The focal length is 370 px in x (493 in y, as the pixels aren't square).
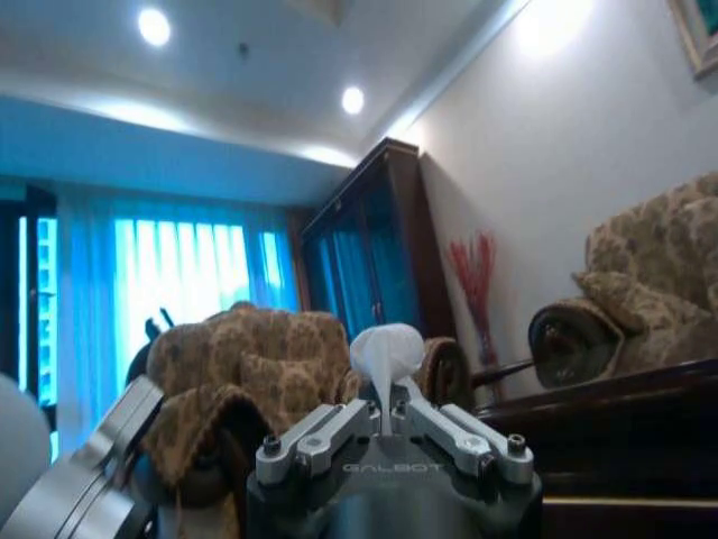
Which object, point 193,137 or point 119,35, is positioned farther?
point 193,137

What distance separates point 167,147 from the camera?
2909 mm

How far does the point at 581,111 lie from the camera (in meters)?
2.308

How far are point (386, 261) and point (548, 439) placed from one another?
2726 millimetres

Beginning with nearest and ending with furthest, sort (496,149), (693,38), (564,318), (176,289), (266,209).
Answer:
(564,318) → (693,38) → (496,149) → (176,289) → (266,209)

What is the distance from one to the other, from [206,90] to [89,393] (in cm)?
201.6

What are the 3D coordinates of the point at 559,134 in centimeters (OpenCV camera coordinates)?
(131.3, -70.3, 241.6)

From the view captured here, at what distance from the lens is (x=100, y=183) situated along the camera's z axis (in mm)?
3113

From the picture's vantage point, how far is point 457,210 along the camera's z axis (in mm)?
3047

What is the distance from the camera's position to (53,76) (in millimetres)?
2336

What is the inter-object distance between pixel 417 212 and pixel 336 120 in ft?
3.616

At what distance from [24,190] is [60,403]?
130.9 cm

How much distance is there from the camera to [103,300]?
3.043 metres

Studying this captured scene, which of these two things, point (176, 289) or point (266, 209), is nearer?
point (176, 289)

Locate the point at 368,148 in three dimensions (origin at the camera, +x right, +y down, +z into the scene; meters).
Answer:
(0.062, -0.997, 3.840)

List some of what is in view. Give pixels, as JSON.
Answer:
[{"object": "crumpled white paper", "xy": [387, 354]}]

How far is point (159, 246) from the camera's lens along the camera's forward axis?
341.1 cm

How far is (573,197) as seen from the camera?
2348 mm
